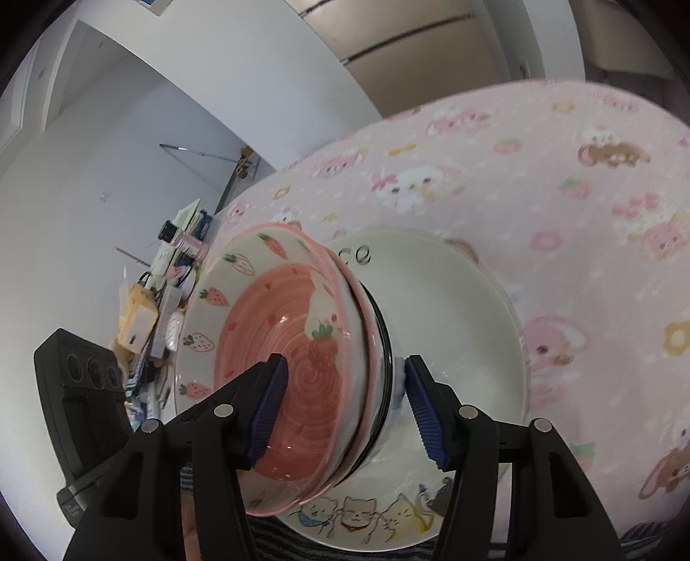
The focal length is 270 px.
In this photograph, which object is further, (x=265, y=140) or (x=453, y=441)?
(x=265, y=140)

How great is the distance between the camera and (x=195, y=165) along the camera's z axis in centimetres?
234.5

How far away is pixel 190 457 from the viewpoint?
2.42 inches

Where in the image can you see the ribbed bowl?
(395,388)

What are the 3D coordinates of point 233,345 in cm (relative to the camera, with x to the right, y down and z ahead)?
(-6.7, 3.3, 14.8)

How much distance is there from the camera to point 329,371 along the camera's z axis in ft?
0.426

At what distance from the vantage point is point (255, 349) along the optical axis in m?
0.151

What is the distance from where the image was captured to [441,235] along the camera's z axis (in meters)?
0.199

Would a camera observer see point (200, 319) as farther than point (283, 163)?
No

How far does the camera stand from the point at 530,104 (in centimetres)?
19.0

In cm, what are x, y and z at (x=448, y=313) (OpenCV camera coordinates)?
(6.2, 1.3, 14.9)

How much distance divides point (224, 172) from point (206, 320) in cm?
317.7

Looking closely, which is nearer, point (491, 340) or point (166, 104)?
point (491, 340)

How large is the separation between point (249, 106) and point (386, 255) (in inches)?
63.86

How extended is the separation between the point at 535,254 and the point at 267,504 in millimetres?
208

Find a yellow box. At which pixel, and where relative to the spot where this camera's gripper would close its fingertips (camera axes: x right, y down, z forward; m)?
(137, 320), offset (-0.357, 0.014, 0.222)

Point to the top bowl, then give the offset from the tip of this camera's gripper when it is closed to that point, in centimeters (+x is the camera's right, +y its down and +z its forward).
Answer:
(311, 406), offset (-1.9, 2.4, 0.1)

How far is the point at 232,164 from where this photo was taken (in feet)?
8.984

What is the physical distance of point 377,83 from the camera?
0.723 m
